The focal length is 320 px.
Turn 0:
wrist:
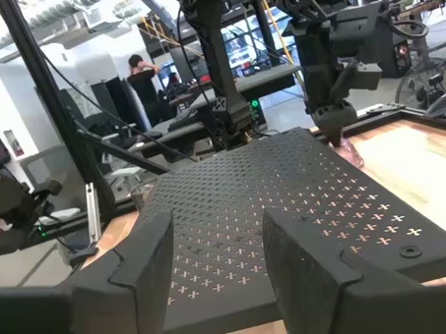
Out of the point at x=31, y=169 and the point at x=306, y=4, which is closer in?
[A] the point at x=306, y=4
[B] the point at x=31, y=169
A
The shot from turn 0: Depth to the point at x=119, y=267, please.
0.2 ft.
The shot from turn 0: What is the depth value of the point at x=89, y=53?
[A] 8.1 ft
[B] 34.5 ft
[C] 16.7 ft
C
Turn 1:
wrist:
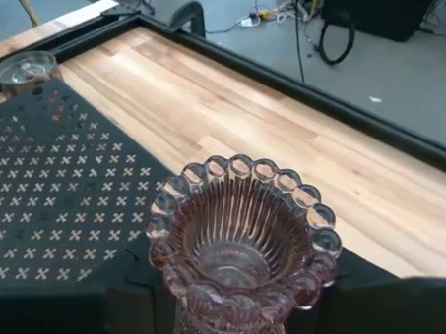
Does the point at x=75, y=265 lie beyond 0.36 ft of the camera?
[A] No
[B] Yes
B
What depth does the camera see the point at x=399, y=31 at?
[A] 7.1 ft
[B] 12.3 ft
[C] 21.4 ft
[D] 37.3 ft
A
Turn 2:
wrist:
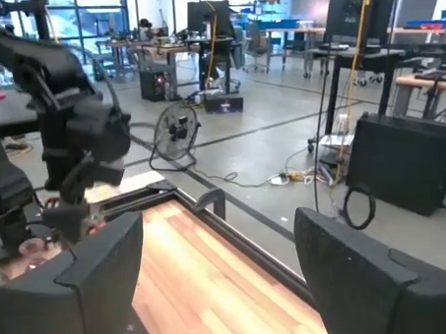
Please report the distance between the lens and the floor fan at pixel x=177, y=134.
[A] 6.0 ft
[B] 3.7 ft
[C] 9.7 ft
C
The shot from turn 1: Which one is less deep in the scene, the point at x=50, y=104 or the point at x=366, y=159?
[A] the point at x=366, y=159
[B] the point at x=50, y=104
B
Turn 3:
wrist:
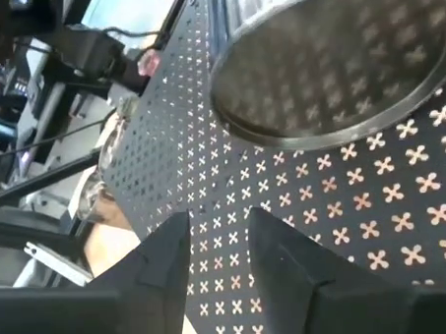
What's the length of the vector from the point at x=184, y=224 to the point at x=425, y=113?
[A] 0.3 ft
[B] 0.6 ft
A
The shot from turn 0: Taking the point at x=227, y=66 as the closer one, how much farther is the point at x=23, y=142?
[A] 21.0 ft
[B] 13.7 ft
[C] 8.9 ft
B
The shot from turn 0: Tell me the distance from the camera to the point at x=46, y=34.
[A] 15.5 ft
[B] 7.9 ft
A
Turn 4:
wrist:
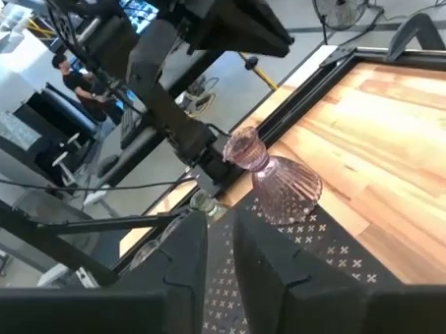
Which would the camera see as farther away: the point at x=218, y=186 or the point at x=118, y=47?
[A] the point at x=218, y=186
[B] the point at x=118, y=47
A
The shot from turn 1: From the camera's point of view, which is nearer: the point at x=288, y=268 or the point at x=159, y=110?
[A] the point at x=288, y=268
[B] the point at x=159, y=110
A
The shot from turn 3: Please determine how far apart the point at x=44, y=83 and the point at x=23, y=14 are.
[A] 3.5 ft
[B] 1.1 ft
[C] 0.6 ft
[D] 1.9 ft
A
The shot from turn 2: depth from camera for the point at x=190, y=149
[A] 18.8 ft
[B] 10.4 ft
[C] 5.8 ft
B
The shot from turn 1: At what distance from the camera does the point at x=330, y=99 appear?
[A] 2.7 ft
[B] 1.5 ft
B
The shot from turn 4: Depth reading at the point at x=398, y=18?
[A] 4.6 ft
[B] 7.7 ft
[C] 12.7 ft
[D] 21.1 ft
B
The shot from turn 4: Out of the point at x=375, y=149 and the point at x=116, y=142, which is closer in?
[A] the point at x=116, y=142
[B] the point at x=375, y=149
B
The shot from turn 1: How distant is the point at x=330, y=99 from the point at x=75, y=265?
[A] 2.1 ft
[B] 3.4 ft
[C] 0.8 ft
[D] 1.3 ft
D
